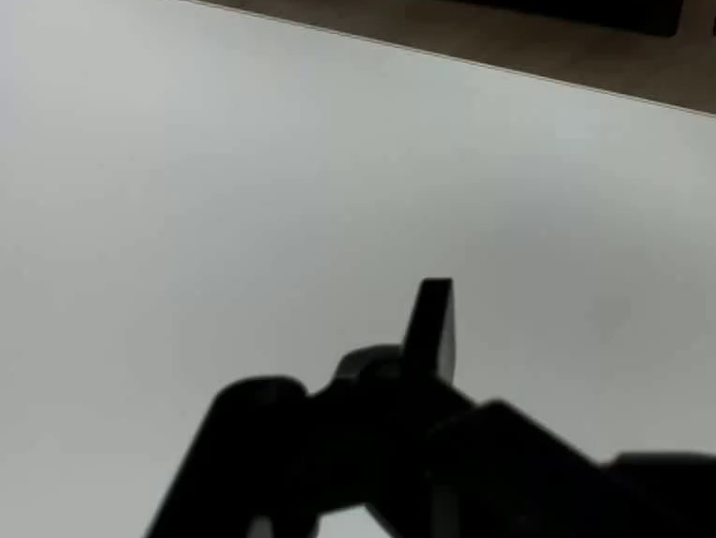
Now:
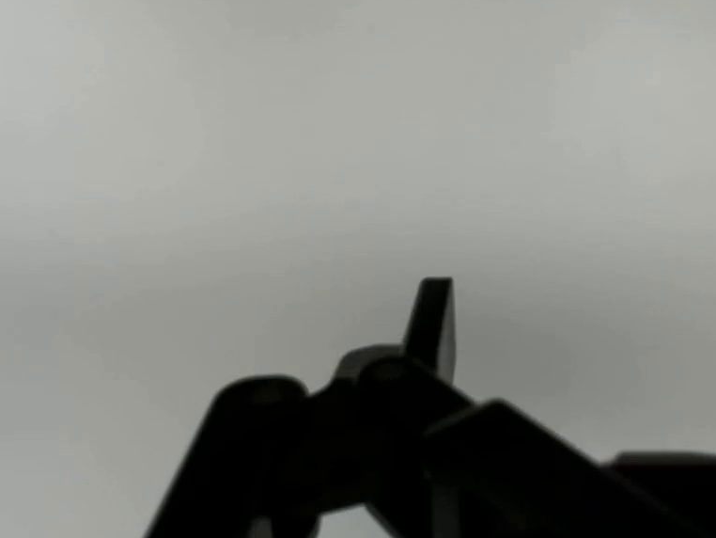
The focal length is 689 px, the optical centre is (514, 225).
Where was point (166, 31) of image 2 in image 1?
[87, 176]
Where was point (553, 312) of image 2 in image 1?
hidden
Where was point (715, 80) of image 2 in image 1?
[565, 277]
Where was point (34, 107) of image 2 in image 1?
out of view
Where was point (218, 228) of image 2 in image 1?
[115, 346]
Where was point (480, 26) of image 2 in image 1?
[358, 205]
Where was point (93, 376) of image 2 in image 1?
[0, 454]
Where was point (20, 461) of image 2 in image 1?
out of view
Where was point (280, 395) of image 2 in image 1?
on the gripper
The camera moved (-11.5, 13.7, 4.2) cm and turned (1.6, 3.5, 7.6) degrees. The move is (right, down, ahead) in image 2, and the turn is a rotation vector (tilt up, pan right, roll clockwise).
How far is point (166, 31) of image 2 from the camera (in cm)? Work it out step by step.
Match in image 1: (87, 176)
Lens distortion: small
With the camera's turn undone = (87, 176) rotated by (-1.6, -3.5, -7.6) degrees = (25, 256)
Disparity in y = 256 - 31 = 225 px
Pixels from centre = 256 - 225 = 31 px
Depth = (focal length * move down - pixels from centre * move ahead) / disparity = (689 * 13.7 - 31 * 4.2) / 225 = (9439.3 - 130.2) / 225 = 9309.1 / 225 = 41.4 cm
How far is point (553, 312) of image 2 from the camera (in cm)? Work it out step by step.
Match in image 1: hidden, so can't triangulate
Depth by eye ≈ 44.8 cm
